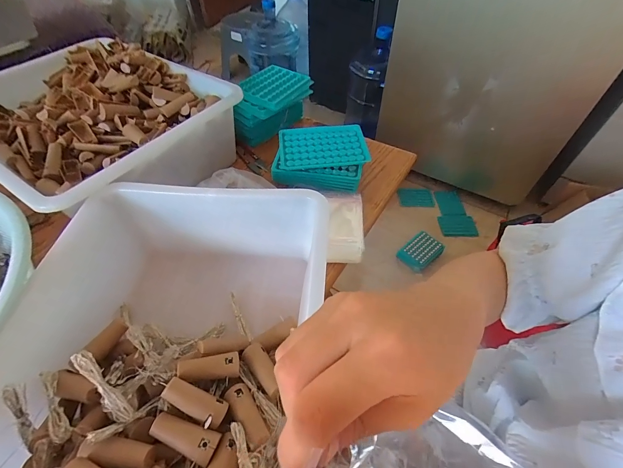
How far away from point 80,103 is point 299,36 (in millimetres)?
1278

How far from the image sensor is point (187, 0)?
1943 mm

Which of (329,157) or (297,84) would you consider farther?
(297,84)

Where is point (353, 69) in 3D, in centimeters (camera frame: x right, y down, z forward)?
(16.4, -63.8, 116.9)

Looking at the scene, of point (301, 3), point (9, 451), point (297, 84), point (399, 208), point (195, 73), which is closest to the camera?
point (9, 451)

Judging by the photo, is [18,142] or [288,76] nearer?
[18,142]

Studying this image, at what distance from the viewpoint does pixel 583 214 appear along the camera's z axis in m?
0.242

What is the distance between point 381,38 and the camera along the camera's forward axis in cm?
108.3

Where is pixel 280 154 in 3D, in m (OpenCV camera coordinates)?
(-0.045, -0.118, 0.448)

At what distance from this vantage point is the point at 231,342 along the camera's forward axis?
0.955 feet

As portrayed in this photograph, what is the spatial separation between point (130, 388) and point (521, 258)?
35.1 cm

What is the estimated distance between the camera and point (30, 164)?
1.235ft

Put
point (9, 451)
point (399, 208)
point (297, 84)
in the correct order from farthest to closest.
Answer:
point (399, 208), point (297, 84), point (9, 451)

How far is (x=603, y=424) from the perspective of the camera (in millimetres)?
194

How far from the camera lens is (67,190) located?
30.5 centimetres

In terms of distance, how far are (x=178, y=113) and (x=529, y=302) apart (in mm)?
483

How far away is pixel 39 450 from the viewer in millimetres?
219

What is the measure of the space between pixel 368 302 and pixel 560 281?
0.198 metres

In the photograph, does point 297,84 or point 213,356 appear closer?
point 213,356

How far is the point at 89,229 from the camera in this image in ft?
1.058

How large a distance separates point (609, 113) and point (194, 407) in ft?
3.628

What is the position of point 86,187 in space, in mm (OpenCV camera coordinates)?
(-233, -48, 312)

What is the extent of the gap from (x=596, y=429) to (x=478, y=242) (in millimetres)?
941
